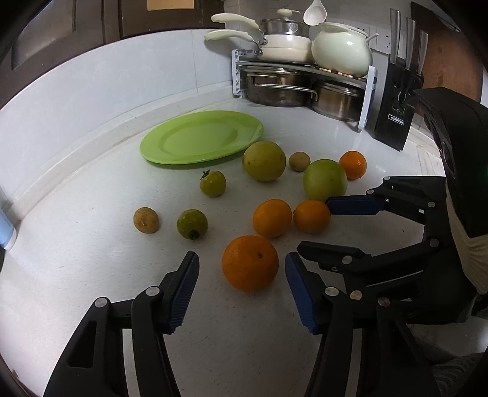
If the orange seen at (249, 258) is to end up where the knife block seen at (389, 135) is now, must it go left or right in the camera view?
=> right
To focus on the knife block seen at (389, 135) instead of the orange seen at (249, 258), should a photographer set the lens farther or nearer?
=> farther
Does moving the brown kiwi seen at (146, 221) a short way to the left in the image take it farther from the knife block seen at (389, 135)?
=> yes
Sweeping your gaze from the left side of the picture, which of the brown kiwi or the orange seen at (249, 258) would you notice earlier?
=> the brown kiwi
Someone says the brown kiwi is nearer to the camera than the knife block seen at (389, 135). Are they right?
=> yes
